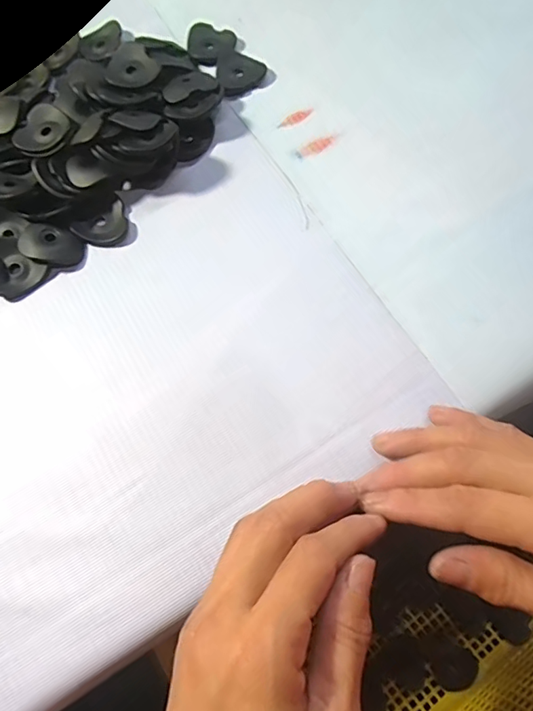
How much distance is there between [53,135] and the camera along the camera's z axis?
0.296 metres

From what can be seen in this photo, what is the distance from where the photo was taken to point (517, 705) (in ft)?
1.064

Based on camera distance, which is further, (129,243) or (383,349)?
(129,243)

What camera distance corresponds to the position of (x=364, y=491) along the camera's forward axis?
219 millimetres

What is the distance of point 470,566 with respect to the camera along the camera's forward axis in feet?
0.616

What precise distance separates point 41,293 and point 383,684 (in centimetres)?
39.1

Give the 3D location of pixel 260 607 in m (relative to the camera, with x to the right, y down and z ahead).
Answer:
(-0.002, 0.084, 0.160)

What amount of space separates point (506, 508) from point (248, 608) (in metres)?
0.103

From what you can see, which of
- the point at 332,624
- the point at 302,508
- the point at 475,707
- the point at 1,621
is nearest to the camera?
the point at 332,624

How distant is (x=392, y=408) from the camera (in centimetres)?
25.1

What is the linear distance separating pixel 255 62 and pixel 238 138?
0.211ft

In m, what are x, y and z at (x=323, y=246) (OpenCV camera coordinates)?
(0.034, -0.065, 0.286)

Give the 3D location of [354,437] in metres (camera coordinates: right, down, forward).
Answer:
(0.045, 0.042, 0.247)

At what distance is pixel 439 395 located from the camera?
9.92 inches

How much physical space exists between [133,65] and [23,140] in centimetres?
8.7

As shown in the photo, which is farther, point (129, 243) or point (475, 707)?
point (475, 707)

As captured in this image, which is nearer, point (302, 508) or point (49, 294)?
point (302, 508)

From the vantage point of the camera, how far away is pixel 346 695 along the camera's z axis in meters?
0.158

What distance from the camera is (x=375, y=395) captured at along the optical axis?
255mm

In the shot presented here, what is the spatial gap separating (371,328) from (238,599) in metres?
0.157

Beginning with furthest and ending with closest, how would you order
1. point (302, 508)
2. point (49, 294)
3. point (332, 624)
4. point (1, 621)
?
point (49, 294) → point (1, 621) → point (302, 508) → point (332, 624)

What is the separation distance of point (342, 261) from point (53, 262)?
0.171 metres

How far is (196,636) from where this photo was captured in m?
0.161
